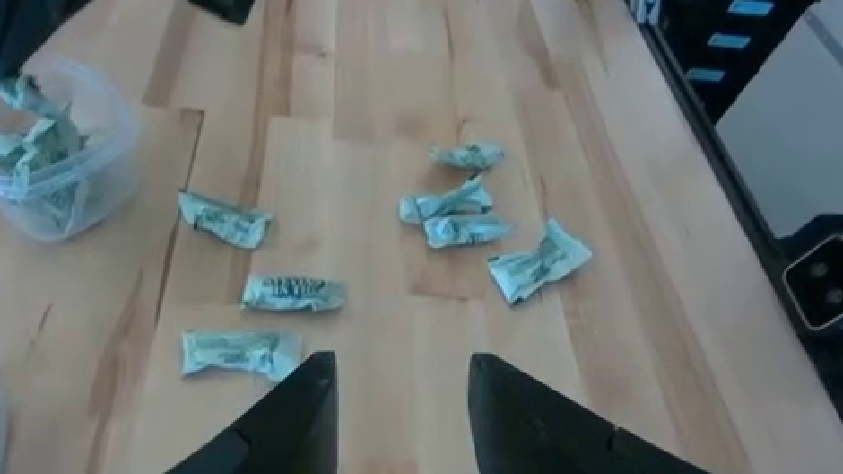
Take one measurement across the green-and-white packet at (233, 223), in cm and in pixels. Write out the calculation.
Physical size ≈ 5.1 cm
Opposite edges: (179, 210), (266, 232)
Size in the image = sqrt((266 - 179)^2 + (232 - 210)^2) = 90 px
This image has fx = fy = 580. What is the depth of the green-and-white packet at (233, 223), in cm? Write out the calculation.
Depth = focal length * physical size / size in the image = 580 * 5.1 / 90 = 32.9 cm
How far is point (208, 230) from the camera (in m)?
0.33
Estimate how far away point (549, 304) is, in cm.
32.8
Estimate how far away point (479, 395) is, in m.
0.10
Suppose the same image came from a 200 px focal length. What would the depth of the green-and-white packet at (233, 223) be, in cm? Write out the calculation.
Depth = focal length * physical size / size in the image = 200 * 5.1 / 90 = 11.3 cm
